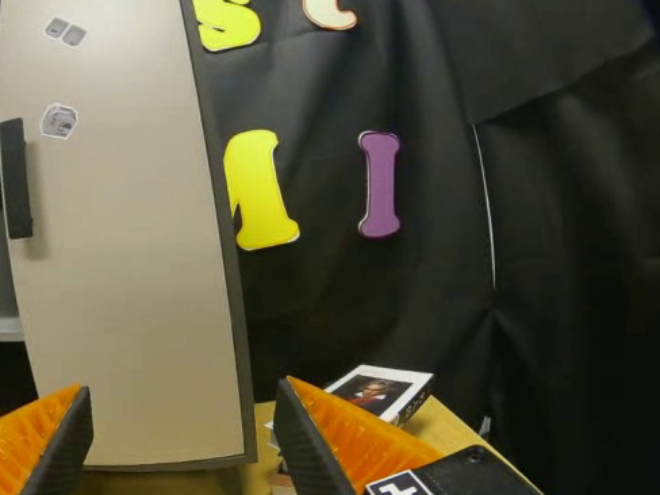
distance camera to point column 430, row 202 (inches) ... 40.7
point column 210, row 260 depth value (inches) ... 14.9
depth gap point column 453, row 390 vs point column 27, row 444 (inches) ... 40.7
